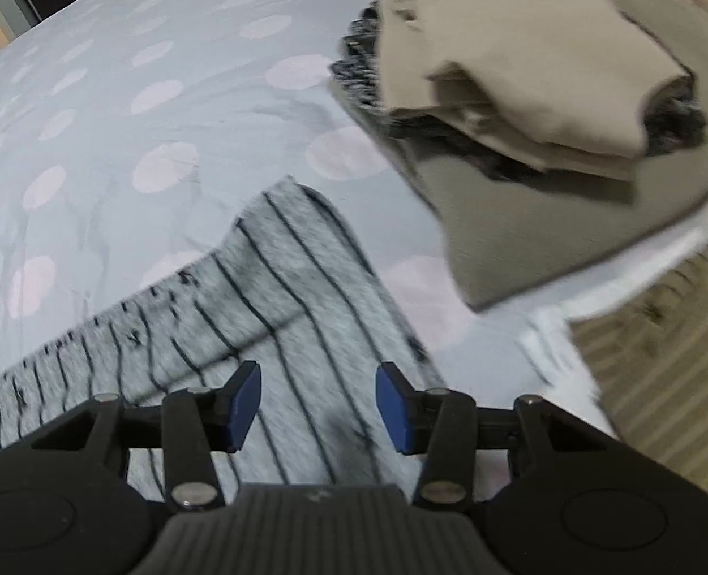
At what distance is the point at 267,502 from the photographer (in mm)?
54

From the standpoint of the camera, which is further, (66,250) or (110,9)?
(110,9)

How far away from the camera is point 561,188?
233 millimetres

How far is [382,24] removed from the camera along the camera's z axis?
0.803 feet

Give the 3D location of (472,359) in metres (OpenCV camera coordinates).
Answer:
(0.071, 0.043, 0.244)

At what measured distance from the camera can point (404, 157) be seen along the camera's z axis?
292 mm

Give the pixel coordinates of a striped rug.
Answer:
(695,342)

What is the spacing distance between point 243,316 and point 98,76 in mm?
527

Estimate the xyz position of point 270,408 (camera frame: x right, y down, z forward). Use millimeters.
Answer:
(-50, 73, 245)

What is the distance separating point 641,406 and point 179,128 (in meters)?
0.450

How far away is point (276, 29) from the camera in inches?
18.56

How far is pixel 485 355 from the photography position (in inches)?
9.62

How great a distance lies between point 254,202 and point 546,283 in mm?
220

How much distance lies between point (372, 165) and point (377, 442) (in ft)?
0.688

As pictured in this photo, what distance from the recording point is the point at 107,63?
0.527 meters

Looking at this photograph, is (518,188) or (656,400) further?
(518,188)

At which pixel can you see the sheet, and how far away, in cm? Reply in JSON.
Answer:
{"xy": [101, 115], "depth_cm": 44.4}

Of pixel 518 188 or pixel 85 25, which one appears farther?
pixel 85 25

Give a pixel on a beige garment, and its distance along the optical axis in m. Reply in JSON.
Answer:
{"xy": [525, 59], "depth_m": 0.190}

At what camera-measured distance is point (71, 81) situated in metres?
0.527
